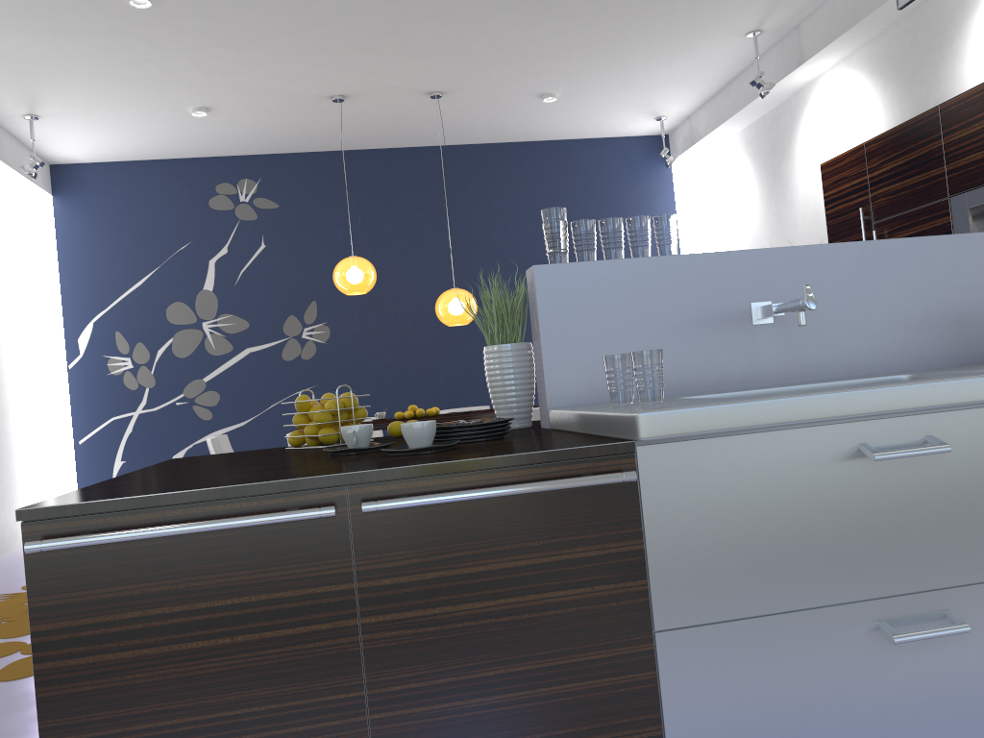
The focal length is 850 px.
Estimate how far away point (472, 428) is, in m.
2.126
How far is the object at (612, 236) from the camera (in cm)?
240.7
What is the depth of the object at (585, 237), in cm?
239.4
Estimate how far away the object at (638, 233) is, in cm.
242.1
